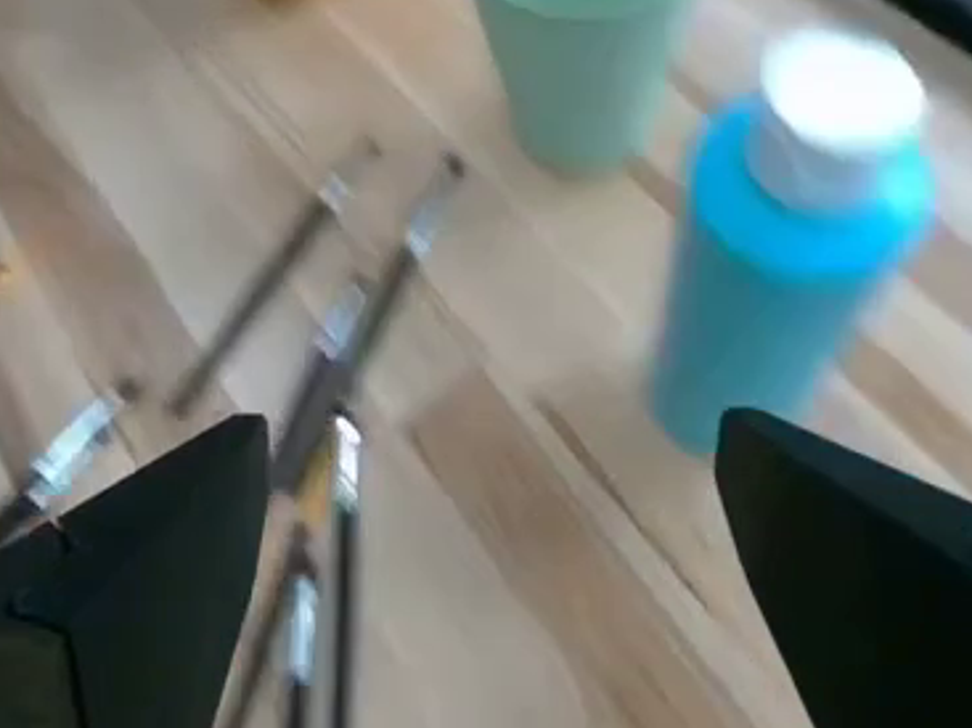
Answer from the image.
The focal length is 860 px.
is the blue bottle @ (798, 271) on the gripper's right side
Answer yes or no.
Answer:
Yes
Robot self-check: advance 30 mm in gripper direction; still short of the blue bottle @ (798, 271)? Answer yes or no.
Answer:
Yes
